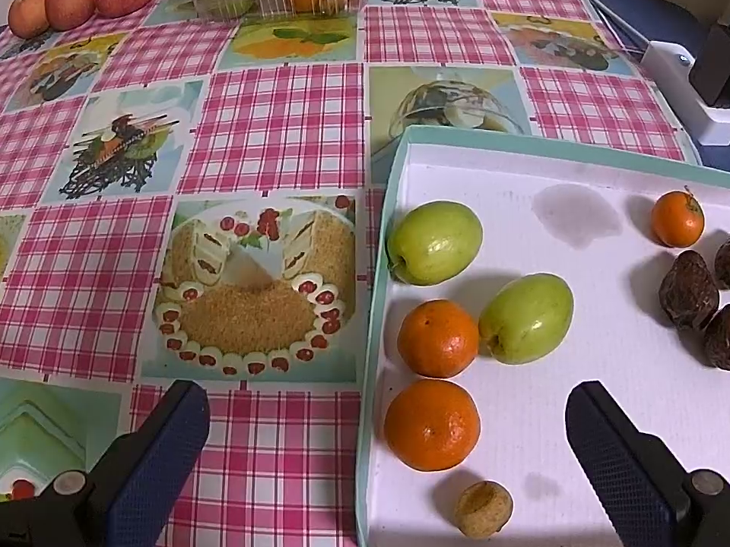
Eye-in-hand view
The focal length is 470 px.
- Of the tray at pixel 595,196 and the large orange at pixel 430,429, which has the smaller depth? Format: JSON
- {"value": "large orange"}
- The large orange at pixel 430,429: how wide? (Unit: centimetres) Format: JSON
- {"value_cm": 3.7}
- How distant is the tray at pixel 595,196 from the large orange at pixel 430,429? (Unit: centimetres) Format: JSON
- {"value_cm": 18.9}
